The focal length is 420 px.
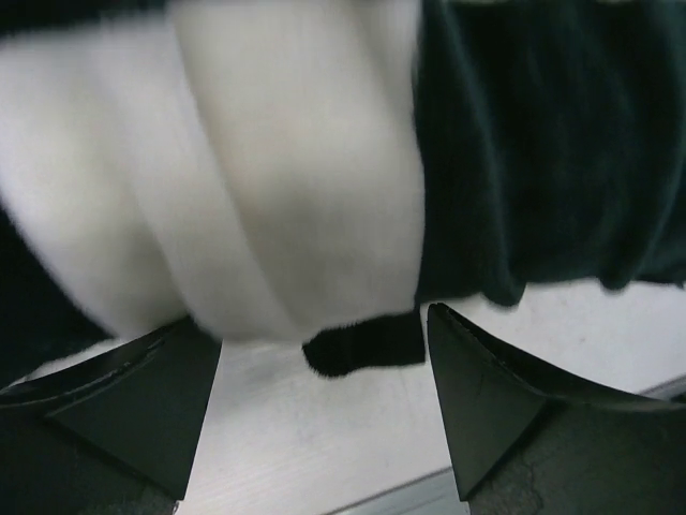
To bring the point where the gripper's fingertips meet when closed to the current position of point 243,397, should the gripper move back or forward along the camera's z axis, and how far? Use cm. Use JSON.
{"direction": "forward", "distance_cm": 10.1}

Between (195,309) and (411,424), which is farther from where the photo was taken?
(411,424)

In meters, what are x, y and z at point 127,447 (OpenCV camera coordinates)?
(-0.043, 0.037, 0.083)

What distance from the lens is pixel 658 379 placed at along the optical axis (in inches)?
13.09

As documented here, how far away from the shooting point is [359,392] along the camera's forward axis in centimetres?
26.9

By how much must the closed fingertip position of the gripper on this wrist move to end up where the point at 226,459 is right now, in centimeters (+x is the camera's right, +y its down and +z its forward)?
(-6.4, 10.1, 10.2)

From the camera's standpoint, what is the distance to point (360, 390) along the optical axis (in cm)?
26.9

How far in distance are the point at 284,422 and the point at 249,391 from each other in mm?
30

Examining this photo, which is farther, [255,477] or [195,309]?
[255,477]

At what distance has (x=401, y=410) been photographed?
0.911 ft

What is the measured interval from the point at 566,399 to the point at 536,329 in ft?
0.841

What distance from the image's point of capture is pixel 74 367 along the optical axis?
86 mm

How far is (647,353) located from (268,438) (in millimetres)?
296

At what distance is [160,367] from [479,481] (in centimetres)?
7.7

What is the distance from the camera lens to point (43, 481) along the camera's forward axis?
6.3 centimetres

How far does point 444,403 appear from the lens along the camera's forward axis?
12.6cm

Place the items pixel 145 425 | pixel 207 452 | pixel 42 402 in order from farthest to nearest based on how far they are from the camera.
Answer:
pixel 207 452
pixel 145 425
pixel 42 402

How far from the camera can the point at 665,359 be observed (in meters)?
0.332

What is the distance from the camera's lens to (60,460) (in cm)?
6.4

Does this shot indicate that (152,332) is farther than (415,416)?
No

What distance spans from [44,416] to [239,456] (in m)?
0.216

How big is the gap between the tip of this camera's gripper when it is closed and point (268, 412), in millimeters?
135

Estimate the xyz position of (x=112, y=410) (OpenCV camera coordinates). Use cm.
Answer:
(-4.3, 2.8, 7.8)

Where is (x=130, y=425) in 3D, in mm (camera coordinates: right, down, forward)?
(-43, 33, 84)

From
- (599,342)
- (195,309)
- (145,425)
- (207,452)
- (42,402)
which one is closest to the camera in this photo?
(42,402)

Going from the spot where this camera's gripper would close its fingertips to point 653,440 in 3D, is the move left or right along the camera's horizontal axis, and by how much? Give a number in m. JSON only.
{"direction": "right", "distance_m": 0.039}
